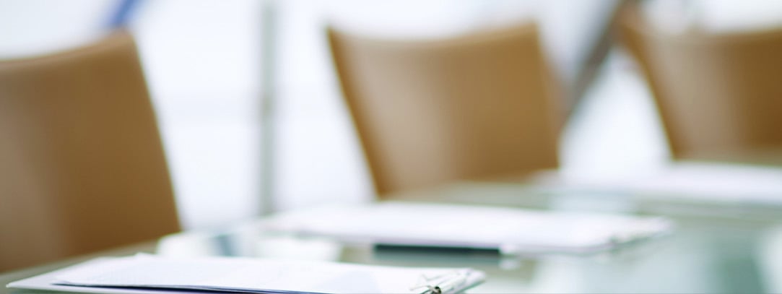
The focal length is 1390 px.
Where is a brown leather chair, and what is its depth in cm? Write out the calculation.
Pixel: (450, 105)
Opposite edges: (345, 97), (561, 113)
Size in pixels = √((561 - 345)² + (113 - 97)²) = 217 px
True size ≈ 40.0 cm
Depth = focal length × true size / size in pixels = 1390 × 40.0 / 217 = 256.2 cm
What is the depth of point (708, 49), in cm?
316.8
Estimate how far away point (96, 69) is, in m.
2.00
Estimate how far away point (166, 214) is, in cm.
205.8
